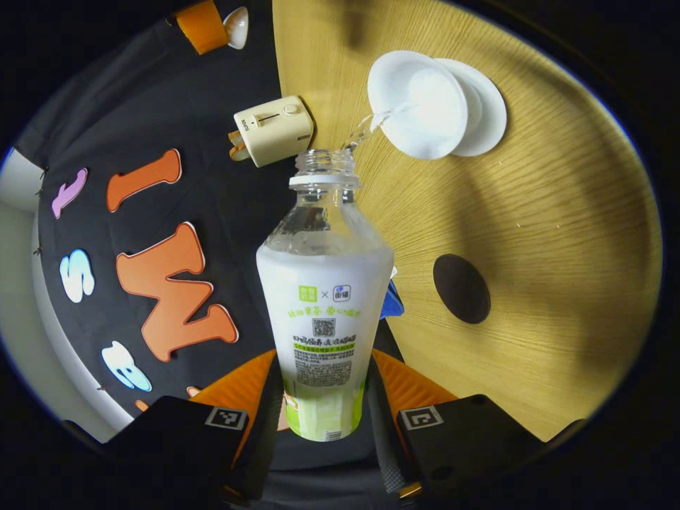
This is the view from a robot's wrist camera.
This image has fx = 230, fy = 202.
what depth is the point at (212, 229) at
roughly 49.6 centimetres
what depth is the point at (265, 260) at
roughly 8.0 centimetres
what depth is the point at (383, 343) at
roughly 55.7 centimetres
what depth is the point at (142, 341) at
roughly 40.3 centimetres
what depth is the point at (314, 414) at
roughly 9.8 centimetres
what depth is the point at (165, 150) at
roughly 37.3 centimetres
